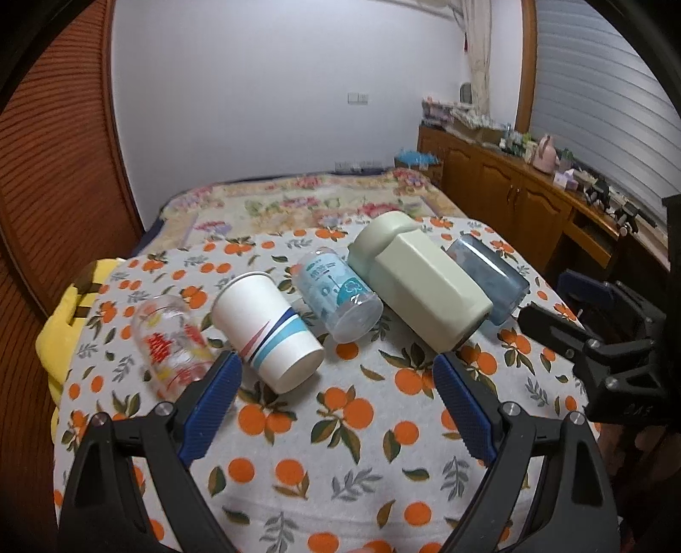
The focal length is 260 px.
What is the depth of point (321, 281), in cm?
23.3
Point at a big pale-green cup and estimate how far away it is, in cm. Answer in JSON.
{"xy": [422, 281], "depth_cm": 21.5}
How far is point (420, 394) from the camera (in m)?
0.204
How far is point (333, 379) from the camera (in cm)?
21.5
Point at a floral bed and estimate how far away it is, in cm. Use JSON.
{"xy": [298, 204], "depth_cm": 105.5}
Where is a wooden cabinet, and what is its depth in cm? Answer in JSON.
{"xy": [511, 192], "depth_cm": 123.6}
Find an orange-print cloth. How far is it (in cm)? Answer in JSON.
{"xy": [341, 430], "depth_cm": 18.0}
